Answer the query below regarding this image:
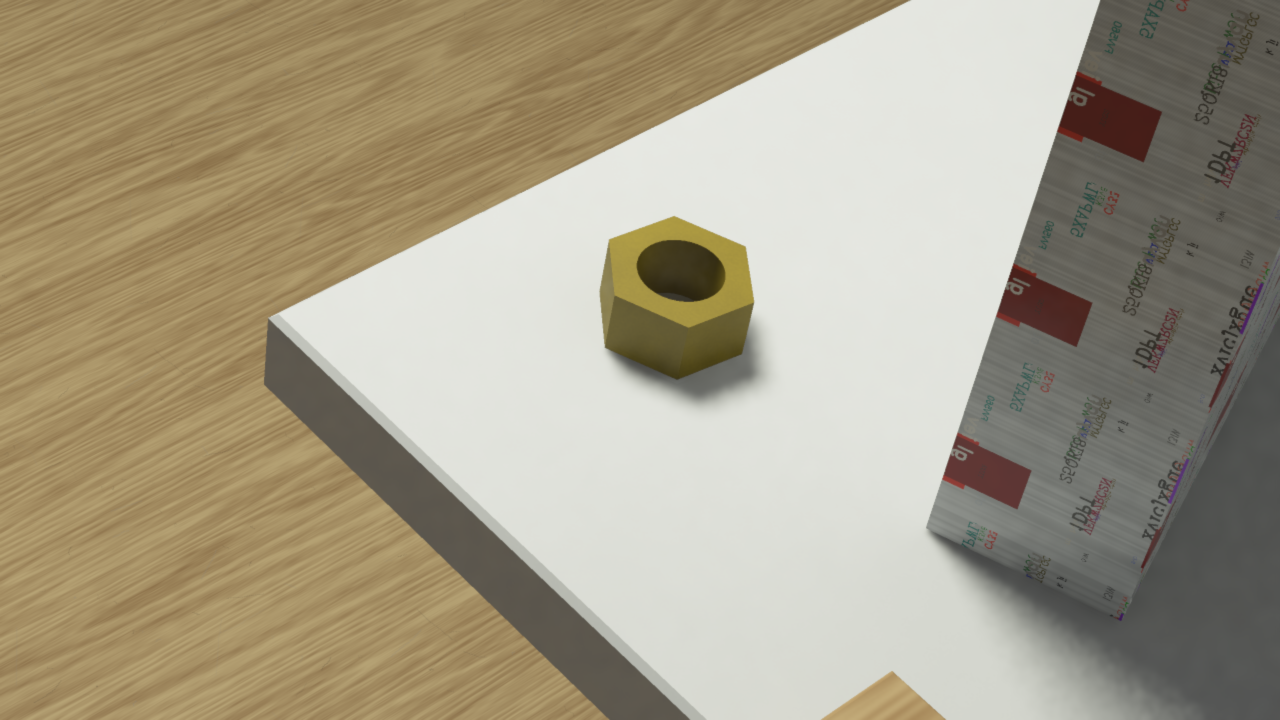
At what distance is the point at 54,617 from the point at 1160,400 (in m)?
0.97

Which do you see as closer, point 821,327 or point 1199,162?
point 1199,162

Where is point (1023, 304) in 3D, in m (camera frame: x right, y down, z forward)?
(0.092, -0.013, 0.644)

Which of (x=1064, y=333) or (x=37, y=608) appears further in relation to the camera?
(x=37, y=608)

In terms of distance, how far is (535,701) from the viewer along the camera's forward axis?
4.911ft

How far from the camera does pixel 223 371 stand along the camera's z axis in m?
1.64

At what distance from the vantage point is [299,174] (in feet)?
5.83

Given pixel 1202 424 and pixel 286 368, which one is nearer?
pixel 1202 424

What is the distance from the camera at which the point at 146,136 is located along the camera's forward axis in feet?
5.85

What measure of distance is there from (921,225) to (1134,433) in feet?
0.51

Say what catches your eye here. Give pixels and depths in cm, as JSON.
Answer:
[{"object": "nut", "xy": [685, 273], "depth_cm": 75.0}]

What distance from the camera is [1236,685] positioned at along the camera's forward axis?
2.240 ft

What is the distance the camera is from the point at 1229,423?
2.463ft

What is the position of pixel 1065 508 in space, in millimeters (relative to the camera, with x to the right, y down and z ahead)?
(107, 38, 677)

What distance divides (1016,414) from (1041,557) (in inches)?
1.82

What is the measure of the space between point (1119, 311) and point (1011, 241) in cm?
16.3

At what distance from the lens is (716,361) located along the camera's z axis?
737 mm

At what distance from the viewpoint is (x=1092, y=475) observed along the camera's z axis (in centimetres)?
66.6
